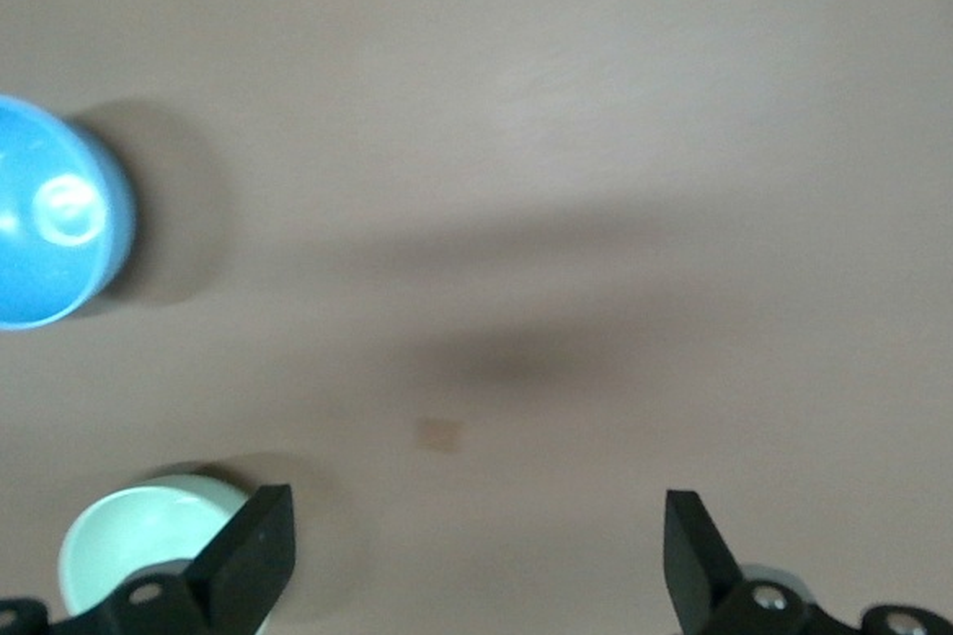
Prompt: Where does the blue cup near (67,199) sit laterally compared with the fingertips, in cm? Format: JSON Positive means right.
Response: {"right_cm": -27.8}

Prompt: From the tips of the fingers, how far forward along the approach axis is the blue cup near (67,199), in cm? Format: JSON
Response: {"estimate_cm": 24.7}

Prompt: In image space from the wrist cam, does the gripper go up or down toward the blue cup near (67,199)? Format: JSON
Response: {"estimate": "up"}

